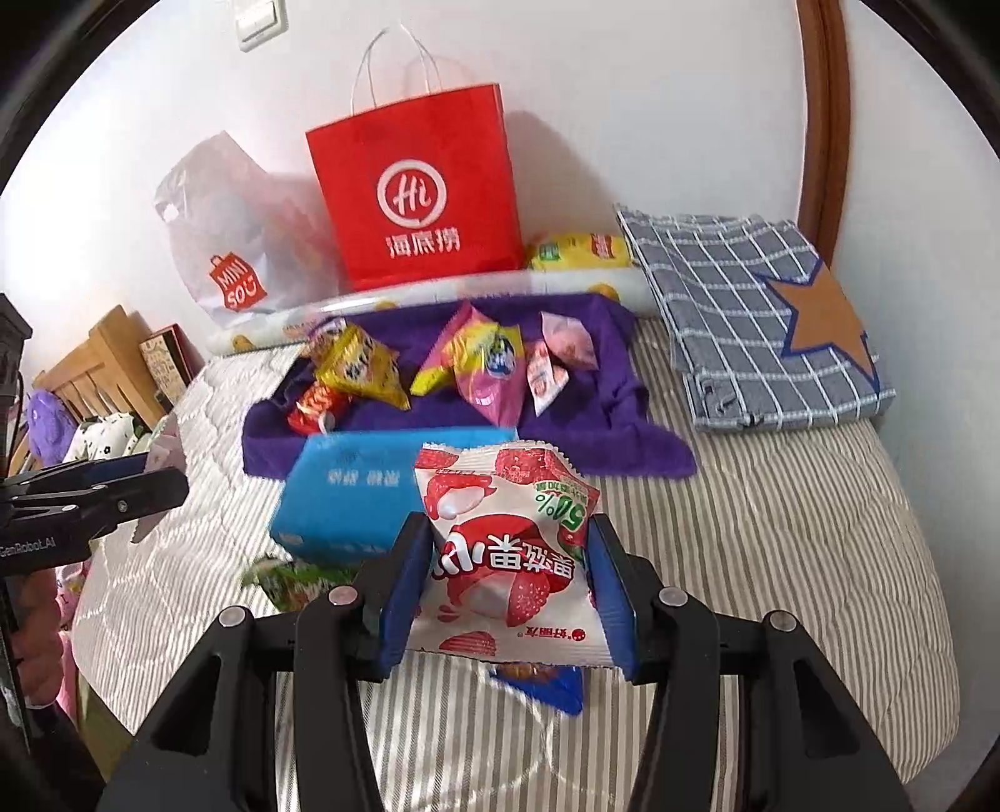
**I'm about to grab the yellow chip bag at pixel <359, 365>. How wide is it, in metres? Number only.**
0.052

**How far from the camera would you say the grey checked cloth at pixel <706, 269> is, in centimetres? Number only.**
37.1

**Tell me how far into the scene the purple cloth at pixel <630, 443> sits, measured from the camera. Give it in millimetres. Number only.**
253

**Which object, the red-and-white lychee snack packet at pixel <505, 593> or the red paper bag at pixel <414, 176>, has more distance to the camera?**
red paper bag

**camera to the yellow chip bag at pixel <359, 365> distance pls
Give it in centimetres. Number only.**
31.2

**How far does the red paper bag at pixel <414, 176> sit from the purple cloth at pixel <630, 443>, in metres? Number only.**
0.361

